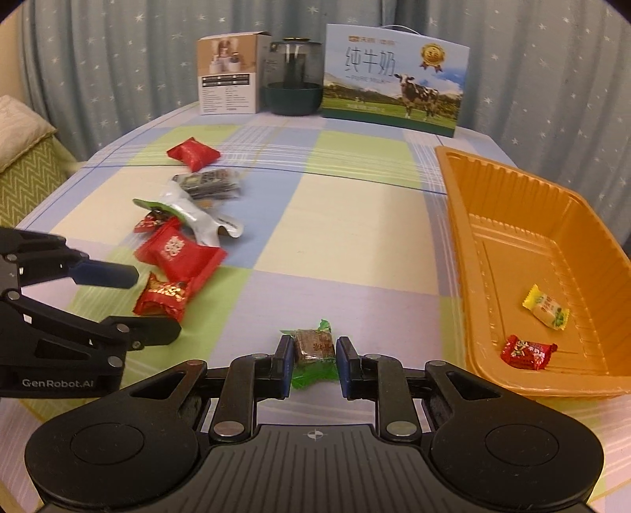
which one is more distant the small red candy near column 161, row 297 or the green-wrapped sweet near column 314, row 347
In this photo, of the small red candy near column 161, row 297 and the green-wrapped sweet near column 314, row 347, the more distant one is the small red candy.
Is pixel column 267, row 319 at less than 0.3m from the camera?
yep
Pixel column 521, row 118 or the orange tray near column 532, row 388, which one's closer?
The orange tray near column 532, row 388 and pixel column 521, row 118 differ in depth, and the closer of them is the orange tray near column 532, row 388.
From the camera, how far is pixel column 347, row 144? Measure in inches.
Looking through the camera, pixel column 347, row 144 is about 16.7in away.
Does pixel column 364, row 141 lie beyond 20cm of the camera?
yep
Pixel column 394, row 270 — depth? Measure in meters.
The depth of pixel column 394, row 270 is 0.234m.
